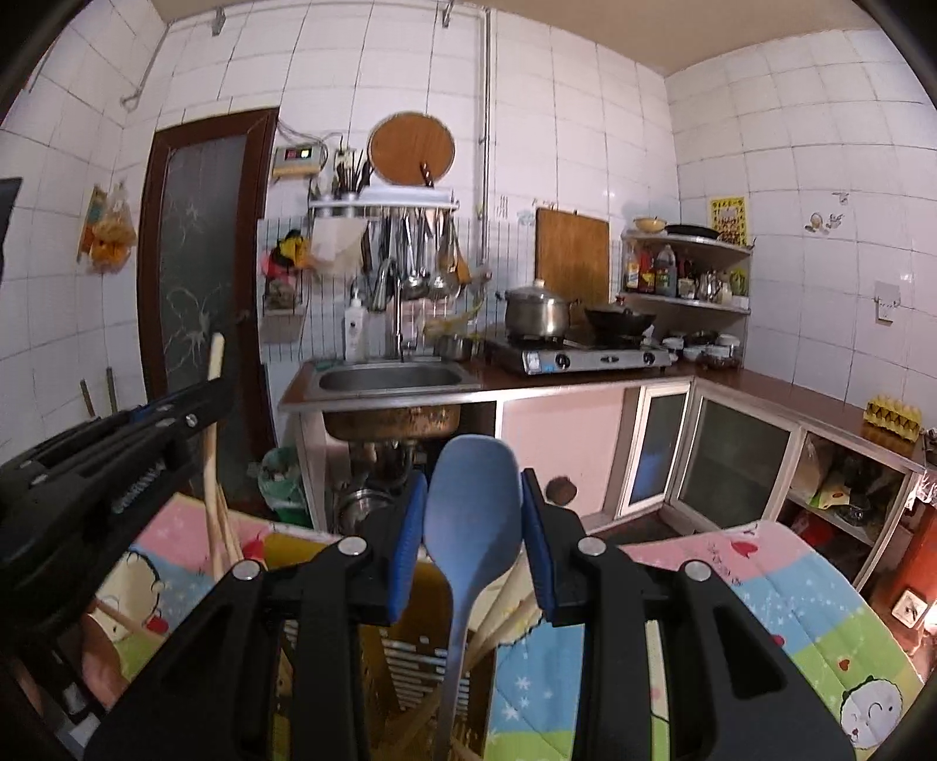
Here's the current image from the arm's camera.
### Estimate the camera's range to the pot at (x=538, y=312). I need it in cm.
122.2

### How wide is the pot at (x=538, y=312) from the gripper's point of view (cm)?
22.4

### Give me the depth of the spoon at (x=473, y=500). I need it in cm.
11.0

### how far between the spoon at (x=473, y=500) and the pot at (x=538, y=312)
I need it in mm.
1172

